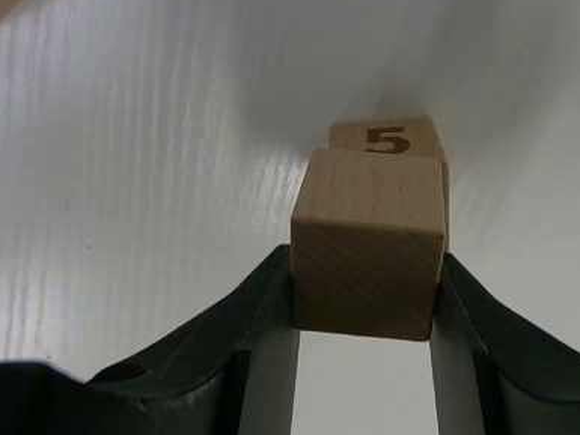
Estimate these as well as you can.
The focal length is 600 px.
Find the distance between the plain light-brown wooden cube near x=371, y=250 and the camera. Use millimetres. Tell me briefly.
From the lens, the plain light-brown wooden cube near x=371, y=250 is about 119 mm away.
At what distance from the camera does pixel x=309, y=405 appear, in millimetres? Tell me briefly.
In camera coordinates, pixel x=309, y=405 has a depth of 225 mm.
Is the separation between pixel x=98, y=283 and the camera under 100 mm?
No.
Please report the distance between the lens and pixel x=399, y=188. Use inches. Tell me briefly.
Pixel x=399, y=188 appears at a camera distance of 5 in.
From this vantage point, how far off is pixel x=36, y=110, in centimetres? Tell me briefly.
The camera sees pixel x=36, y=110 at a depth of 17 cm.
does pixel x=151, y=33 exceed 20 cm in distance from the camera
No.
